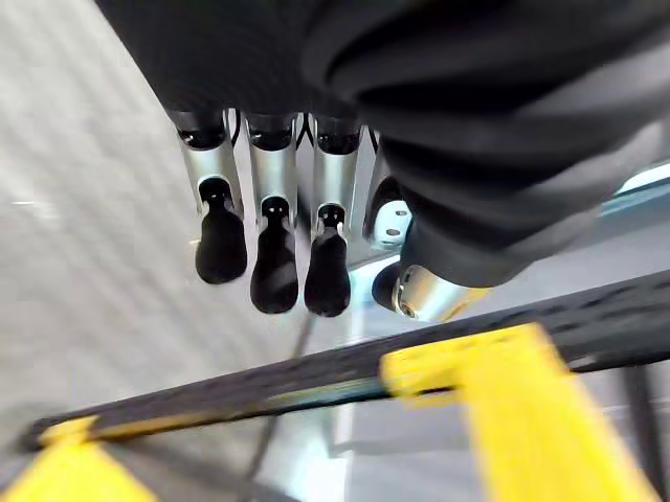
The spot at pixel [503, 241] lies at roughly 2.5 inches from the camera.
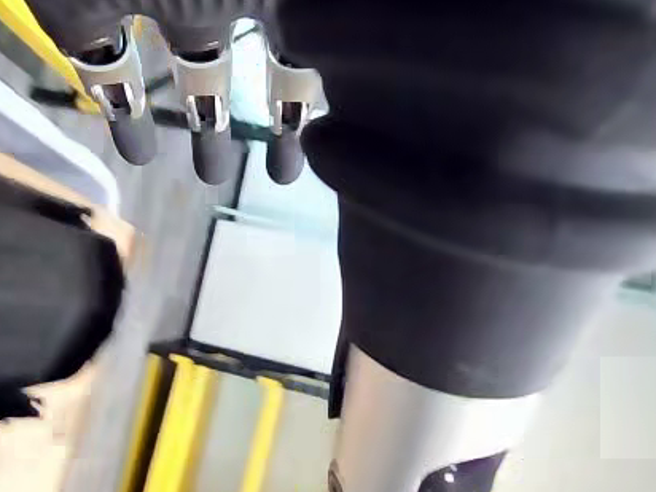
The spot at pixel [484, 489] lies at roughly 4.3 inches from the camera.
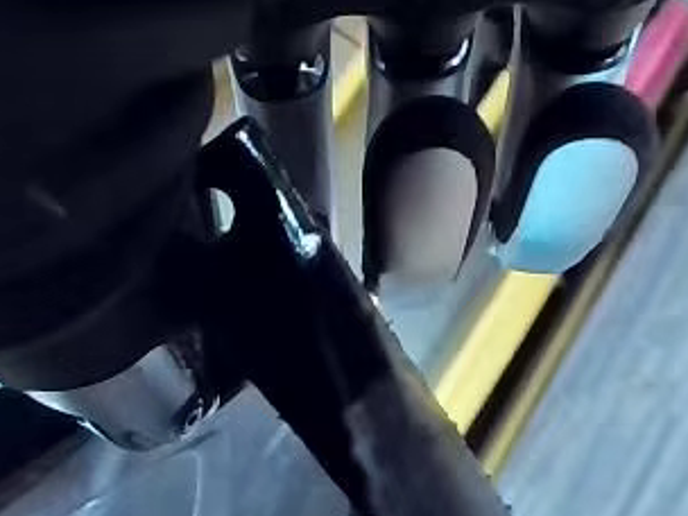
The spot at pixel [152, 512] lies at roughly 4.3 inches from the camera.
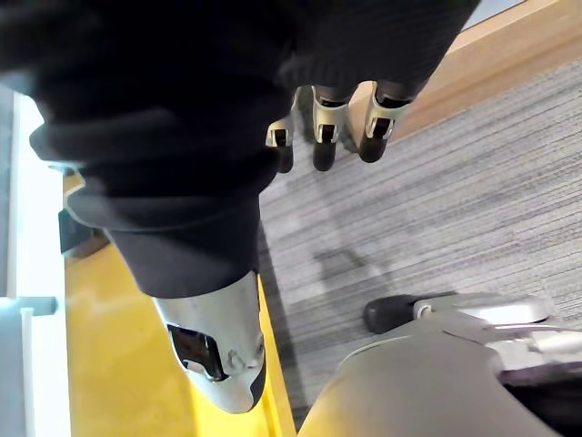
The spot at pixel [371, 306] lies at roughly 22.9 inches from the camera.
